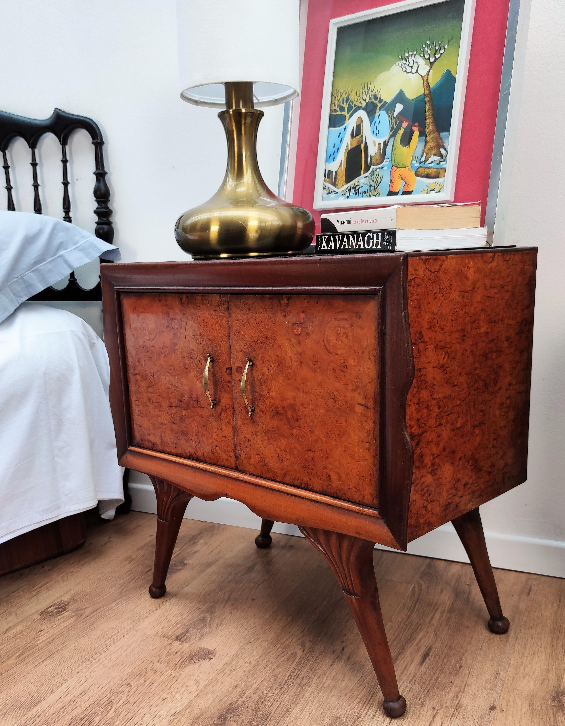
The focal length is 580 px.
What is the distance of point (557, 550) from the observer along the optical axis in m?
1.24

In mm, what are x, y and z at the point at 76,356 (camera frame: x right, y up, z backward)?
(-492, 16, -1394)

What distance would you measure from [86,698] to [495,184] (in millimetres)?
1114

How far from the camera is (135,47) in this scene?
1.54 meters

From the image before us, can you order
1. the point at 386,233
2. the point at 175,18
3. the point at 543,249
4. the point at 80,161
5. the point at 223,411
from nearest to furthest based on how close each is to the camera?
1. the point at 386,233
2. the point at 223,411
3. the point at 543,249
4. the point at 175,18
5. the point at 80,161

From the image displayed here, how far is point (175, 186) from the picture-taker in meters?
1.56

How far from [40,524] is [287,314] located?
32.2 inches

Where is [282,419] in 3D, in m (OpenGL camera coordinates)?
(0.00, -0.09, -0.90)

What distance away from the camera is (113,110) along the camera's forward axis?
5.27 feet

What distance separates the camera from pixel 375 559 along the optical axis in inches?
54.6

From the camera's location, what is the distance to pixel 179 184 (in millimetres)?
1552

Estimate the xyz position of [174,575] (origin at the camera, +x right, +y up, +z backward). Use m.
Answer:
(-0.25, -0.49, -1.34)

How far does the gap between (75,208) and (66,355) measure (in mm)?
564

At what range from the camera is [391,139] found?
113 centimetres

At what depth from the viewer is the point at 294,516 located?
91 cm

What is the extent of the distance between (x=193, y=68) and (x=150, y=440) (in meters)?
0.68

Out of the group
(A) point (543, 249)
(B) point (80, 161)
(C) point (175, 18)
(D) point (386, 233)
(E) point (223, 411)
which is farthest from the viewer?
(B) point (80, 161)

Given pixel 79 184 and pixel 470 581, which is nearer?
pixel 470 581

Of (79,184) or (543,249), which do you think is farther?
(79,184)

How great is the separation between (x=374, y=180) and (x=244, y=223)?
33 cm

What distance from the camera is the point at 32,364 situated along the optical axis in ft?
4.26

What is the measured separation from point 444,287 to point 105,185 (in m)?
1.15

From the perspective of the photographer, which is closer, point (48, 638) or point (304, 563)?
point (48, 638)
